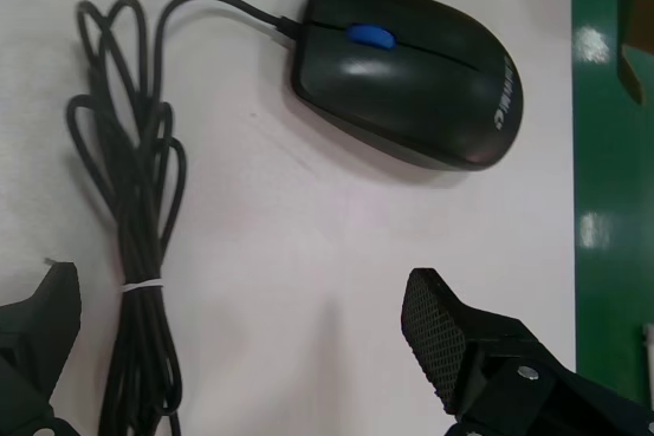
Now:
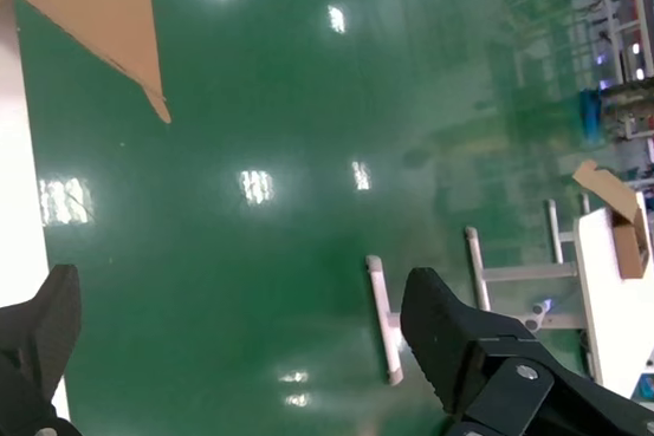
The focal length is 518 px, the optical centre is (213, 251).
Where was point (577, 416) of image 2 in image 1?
on the gripper
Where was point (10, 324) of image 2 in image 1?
on the gripper
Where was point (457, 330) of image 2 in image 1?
on the gripper
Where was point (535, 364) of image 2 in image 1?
on the gripper
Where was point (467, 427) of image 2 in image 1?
on the gripper
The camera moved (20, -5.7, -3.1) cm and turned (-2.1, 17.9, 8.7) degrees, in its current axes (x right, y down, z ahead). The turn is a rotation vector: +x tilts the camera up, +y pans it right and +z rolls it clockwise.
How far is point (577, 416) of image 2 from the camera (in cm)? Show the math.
Same point in image 1: it moves with the camera, so can't triangulate
Depth ≈ 9.6 cm
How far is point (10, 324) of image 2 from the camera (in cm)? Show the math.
Same point in image 1: it moves with the camera, so can't triangulate
Depth ≈ 11.4 cm
